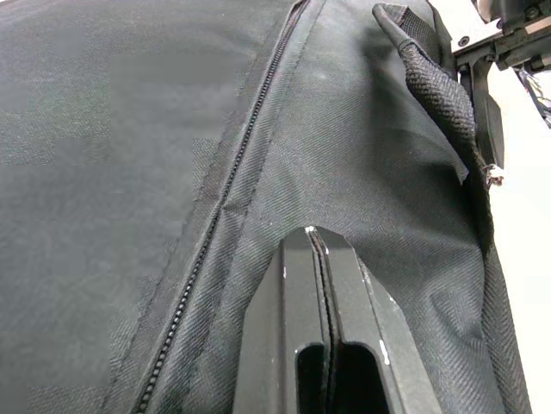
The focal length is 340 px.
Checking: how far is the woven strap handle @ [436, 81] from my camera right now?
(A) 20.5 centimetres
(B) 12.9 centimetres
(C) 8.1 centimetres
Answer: (B)
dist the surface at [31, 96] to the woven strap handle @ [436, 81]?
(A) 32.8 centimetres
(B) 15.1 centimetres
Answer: (B)
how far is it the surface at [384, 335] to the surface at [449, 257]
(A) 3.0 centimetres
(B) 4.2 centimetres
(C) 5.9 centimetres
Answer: (C)
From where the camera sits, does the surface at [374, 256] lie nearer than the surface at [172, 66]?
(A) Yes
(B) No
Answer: (A)
